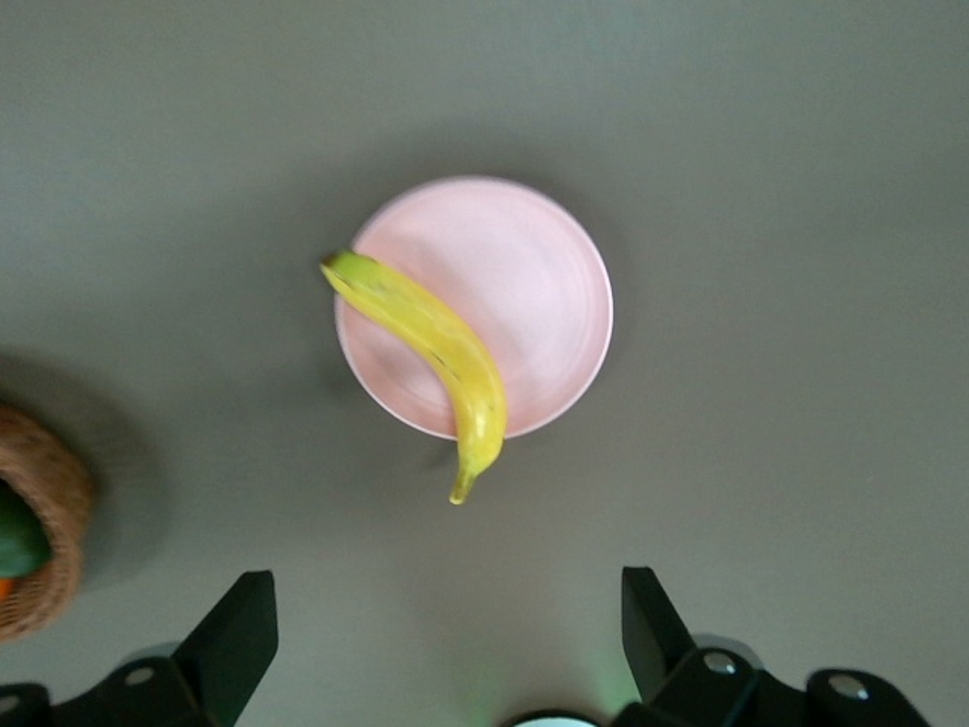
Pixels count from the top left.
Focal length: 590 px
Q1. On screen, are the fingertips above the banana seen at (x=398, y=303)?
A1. no

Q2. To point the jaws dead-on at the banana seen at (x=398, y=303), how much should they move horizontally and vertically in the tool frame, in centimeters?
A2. left: 4.6, then up: 7.4

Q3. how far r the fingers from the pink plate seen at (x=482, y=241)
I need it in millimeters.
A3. 290

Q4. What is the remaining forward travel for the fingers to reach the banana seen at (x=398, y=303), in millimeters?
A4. 234

